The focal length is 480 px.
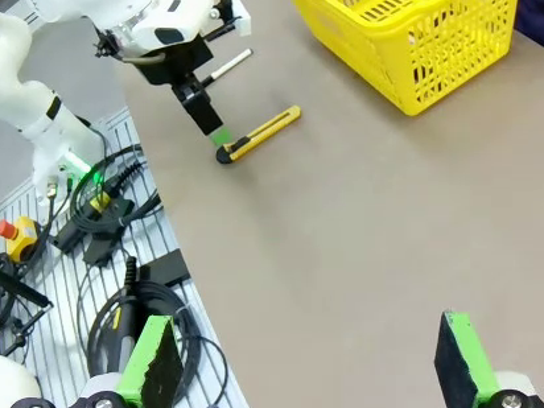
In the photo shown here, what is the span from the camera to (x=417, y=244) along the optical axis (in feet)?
1.713

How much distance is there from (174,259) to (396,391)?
491 millimetres

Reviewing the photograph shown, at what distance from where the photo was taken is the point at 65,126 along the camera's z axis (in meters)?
0.986

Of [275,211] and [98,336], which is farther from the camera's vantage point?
[98,336]

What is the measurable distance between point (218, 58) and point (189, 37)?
0.413 metres

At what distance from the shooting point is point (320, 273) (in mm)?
553

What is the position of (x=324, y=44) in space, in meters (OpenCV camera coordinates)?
(0.087, -0.271, 0.781)

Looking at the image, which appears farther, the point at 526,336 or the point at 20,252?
the point at 20,252

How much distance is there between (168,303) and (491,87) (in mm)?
598

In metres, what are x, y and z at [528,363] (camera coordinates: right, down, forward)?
(0.248, 0.160, 0.404)

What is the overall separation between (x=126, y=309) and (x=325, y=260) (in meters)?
0.382

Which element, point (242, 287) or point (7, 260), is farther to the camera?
point (7, 260)

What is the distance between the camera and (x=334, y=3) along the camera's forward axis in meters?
0.510

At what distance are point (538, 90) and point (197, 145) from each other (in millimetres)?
519

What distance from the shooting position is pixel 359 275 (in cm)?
53.2

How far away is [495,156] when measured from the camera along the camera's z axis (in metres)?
0.539

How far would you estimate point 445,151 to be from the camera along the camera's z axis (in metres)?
0.572

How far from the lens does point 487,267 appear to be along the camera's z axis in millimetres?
474

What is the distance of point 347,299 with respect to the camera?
0.522 metres

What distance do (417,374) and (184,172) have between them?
18.14 inches

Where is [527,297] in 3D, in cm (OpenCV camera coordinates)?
(26.1, 10.0, 43.9)

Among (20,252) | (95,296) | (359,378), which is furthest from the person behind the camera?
(20,252)

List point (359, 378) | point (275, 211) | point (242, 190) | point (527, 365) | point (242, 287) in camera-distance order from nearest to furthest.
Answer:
1. point (527, 365)
2. point (359, 378)
3. point (242, 287)
4. point (275, 211)
5. point (242, 190)
